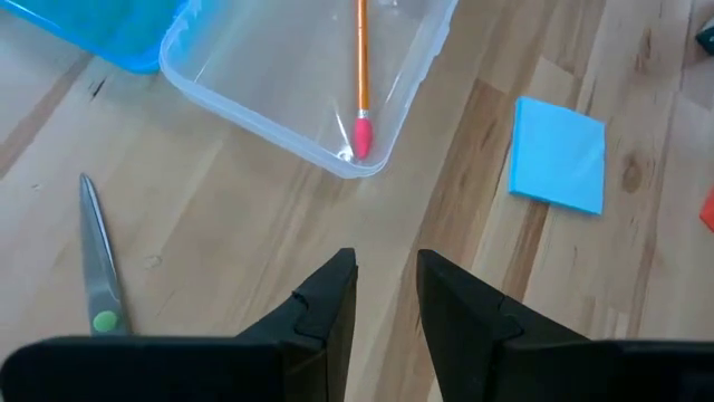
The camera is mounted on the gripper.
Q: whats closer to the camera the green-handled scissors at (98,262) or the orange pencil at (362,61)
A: the green-handled scissors
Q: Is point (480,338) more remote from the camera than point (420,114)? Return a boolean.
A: false
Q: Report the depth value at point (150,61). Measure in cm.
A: 21.0 cm
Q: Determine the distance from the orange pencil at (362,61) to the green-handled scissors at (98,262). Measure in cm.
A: 19.4 cm
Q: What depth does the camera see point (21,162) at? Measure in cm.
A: 18.9 cm
